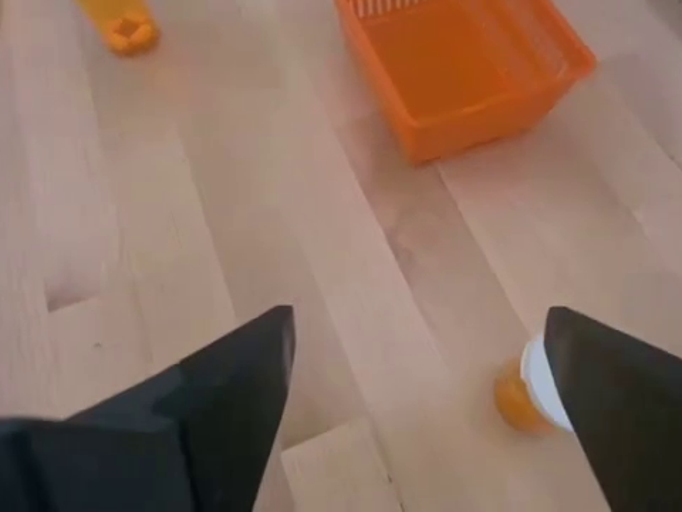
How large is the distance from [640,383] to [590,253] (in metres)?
0.209

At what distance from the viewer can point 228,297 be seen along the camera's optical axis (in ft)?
0.838

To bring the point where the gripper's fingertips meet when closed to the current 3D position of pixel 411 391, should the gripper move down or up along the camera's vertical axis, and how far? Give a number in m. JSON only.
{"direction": "down", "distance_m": 0.050}

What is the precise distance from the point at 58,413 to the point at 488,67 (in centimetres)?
32.5

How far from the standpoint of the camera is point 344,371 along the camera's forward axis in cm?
23.6

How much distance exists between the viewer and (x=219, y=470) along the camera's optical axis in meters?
0.073

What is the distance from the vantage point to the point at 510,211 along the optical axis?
26.8 cm

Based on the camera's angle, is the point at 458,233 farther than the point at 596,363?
Yes

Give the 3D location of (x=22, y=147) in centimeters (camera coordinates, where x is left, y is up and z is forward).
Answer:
(20.1, 6.9, 30.3)

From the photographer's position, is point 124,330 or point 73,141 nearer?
point 124,330

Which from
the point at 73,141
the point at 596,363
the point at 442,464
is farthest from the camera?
the point at 73,141

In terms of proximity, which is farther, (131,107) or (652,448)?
(131,107)

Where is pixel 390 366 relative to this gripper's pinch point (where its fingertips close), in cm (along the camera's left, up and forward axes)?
(-0.8, -3.8, 12.8)

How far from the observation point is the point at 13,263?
0.270m

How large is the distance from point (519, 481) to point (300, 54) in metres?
0.293

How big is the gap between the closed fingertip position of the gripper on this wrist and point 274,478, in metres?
0.148

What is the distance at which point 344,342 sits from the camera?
24.3 centimetres

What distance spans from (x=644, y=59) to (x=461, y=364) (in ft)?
0.845

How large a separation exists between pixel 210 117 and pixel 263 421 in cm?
25.3

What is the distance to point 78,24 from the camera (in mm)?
343

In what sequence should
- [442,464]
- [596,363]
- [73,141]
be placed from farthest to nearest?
[73,141]
[442,464]
[596,363]

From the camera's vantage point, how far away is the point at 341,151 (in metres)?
0.289

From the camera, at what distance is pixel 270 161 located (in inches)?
11.37

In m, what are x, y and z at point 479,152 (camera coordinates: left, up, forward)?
(-0.087, 0.065, 0.284)

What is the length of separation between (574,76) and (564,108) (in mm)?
61

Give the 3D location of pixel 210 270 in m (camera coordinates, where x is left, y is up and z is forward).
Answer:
(0.072, -0.008, 0.262)

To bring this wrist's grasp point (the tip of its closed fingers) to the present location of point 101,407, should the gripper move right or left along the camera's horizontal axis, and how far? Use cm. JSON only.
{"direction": "left", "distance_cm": 5.0}
